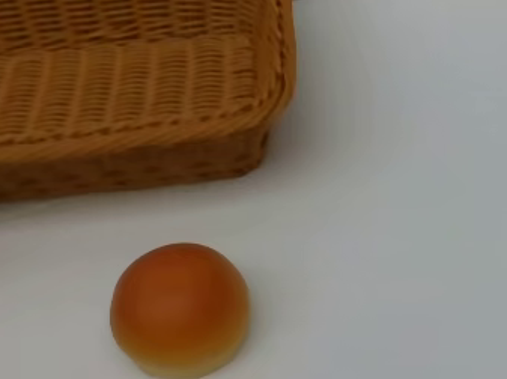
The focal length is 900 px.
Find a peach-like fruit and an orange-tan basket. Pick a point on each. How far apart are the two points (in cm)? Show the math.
Peach-like fruit: pixel (179, 312), depth ≈ 42.2 cm
Orange-tan basket: pixel (78, 81), depth ≈ 60.4 cm
Gap across the image ≈ 17.1 cm
Depth gap = 60.4 - 42.2 = 18.2 cm
Total distance = √(gap across the image² + depth gap²) = √(17.1² + 18.2²) = 25.0 cm
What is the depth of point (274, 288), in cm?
48.3
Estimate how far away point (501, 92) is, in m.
0.576
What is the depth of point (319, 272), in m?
0.487
